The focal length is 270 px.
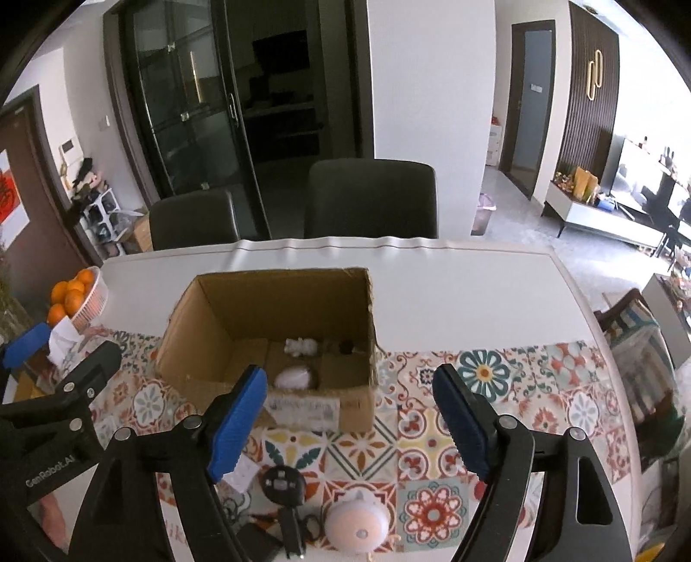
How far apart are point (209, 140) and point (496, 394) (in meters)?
1.791

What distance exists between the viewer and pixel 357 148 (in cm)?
131.2

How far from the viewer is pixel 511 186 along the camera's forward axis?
8.325 feet

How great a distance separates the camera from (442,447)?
11.60 inches

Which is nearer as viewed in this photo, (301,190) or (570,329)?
(570,329)

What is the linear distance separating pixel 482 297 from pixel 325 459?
388 millimetres

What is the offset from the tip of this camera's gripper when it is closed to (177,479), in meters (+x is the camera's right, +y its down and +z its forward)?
(-0.047, 0.011, -0.082)

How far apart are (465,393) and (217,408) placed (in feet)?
0.294

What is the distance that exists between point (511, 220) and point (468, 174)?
3.673 ft

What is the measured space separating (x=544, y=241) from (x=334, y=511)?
7.846 feet

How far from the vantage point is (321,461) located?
0.295 meters

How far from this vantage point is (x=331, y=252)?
0.577 metres

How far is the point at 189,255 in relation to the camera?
2.048ft

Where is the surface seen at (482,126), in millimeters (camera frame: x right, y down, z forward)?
(673, -867, 1016)

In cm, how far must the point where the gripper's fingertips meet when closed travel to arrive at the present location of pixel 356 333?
25.7

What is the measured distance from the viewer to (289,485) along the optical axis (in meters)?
0.251

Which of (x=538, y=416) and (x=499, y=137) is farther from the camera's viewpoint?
(x=499, y=137)

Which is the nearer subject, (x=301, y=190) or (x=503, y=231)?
(x=503, y=231)

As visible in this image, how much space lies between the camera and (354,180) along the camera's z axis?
0.692 metres

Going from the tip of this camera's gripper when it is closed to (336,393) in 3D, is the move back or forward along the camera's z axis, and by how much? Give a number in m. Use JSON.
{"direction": "forward", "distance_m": 0.075}

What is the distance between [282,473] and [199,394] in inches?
5.33

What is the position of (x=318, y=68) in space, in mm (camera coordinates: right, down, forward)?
(-167, -1253, 1052)

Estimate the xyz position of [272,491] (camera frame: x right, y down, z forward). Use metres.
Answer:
(-0.091, 0.230, 0.245)

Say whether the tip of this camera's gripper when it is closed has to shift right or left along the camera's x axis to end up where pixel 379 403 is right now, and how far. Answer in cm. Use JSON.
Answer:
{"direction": "right", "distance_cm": 4.0}

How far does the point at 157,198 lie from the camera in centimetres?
146.4

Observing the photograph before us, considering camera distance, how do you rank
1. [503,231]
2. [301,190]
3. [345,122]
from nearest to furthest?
[345,122] < [503,231] < [301,190]

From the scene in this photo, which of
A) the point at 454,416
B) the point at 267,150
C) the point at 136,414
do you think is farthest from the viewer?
the point at 267,150
